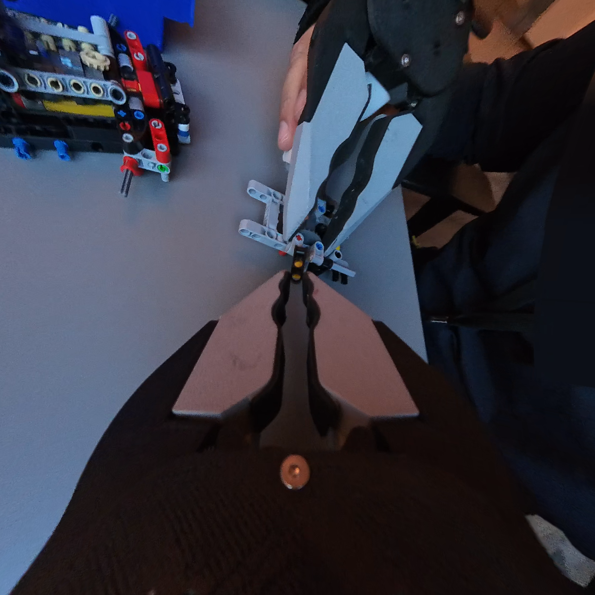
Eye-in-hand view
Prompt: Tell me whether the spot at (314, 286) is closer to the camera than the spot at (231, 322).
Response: Nope

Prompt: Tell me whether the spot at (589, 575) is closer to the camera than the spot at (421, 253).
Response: Nope

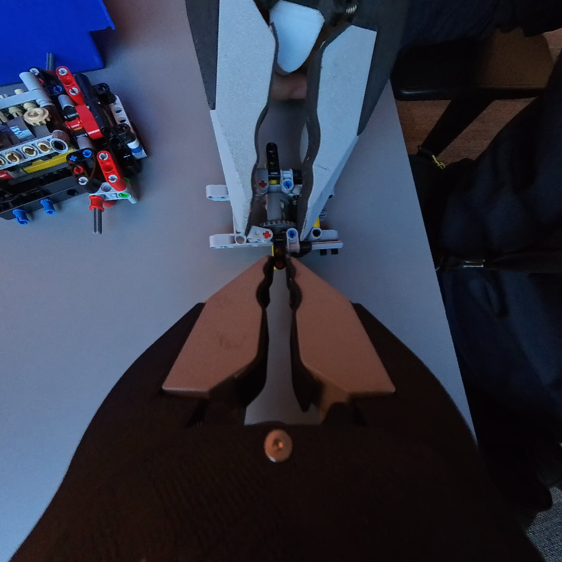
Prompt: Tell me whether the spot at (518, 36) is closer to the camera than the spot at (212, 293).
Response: Nope

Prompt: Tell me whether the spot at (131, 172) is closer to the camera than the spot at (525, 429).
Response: Yep

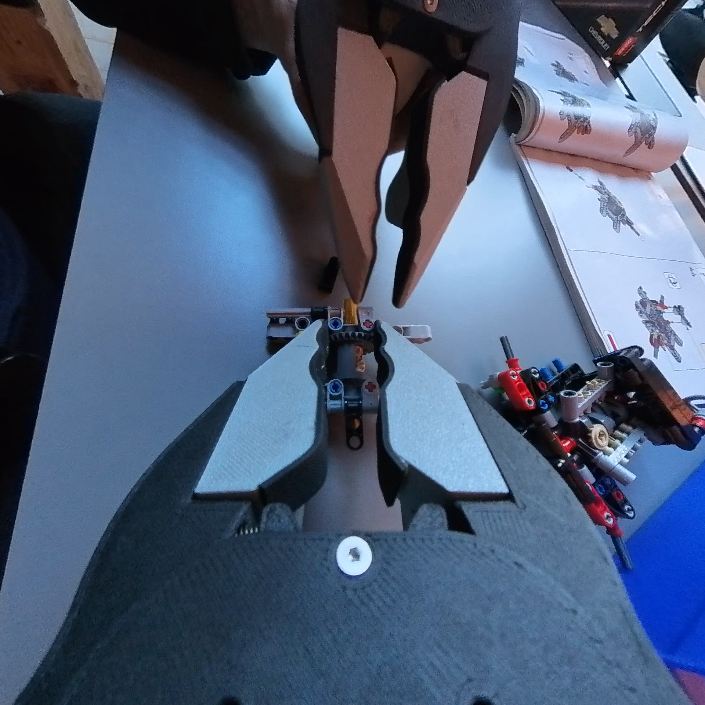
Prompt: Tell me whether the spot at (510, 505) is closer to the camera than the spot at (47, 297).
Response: Yep

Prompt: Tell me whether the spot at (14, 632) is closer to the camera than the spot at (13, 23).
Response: Yep

